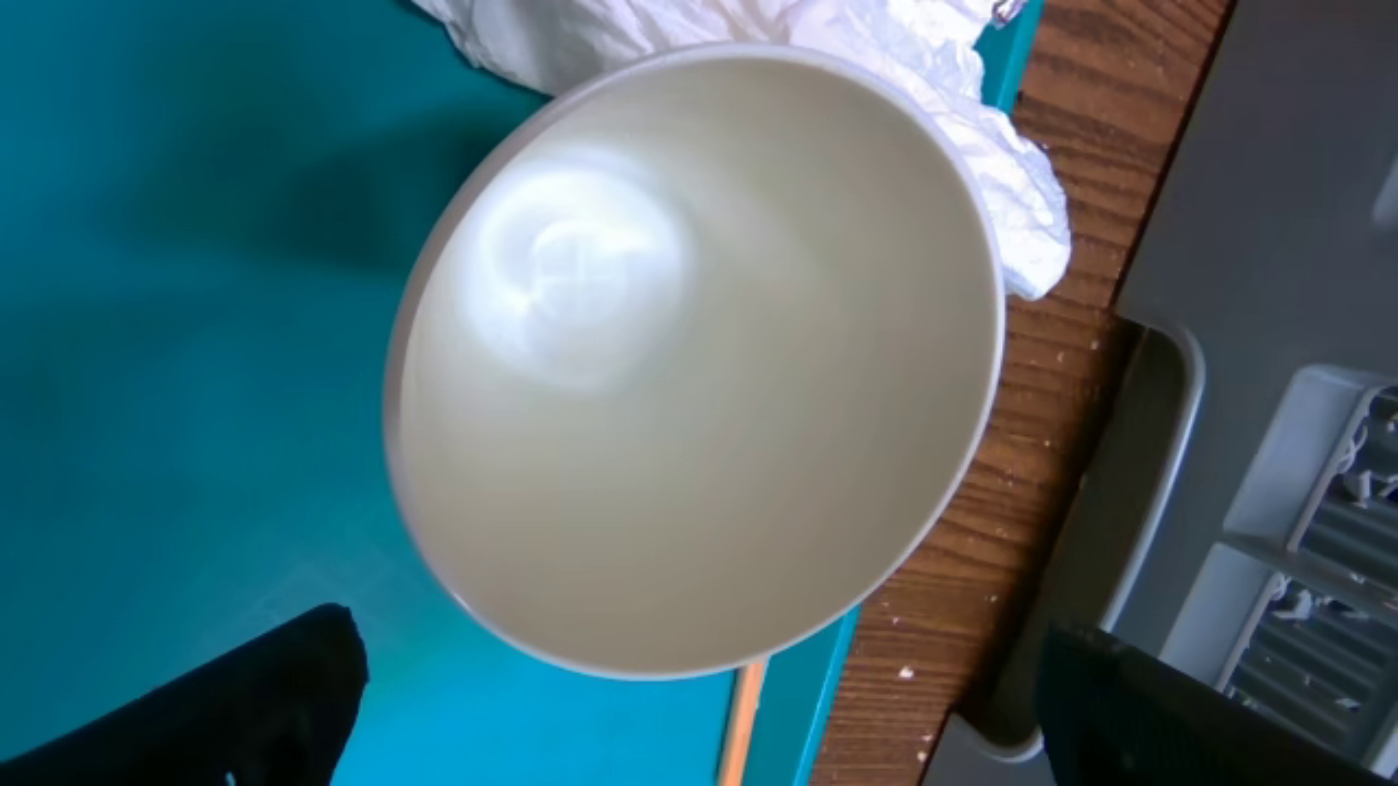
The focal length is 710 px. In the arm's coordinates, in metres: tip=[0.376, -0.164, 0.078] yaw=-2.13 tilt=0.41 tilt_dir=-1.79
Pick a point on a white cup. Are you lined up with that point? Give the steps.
White cup: at (700, 374)
Going straight down, the gripper lands at: (694, 645)
Offset right in the image ~ 0.018 m
Offset up in the image ~ 0.024 m
Image right, in the arm's axes = (cos(yaw), sin(yaw)) = (cos(-2.13), sin(-2.13)) = (-0.531, -0.848)
Image up, in the arm's axes = (-sin(yaw), cos(yaw)) = (0.848, -0.531)
Move = offset right * image right + offset up * image up = 0.018 * (-0.531, -0.848) + 0.024 * (0.848, -0.531) = (0.011, -0.028) m
Target = tip + move = (0.376, -0.164) + (0.011, -0.028) = (0.387, -0.192) m
Length of the move = sqrt(0.011**2 + (-0.028)**2) = 0.030 m
Lined up (within 0.02 m)? 0.030 >= 0.02, so no
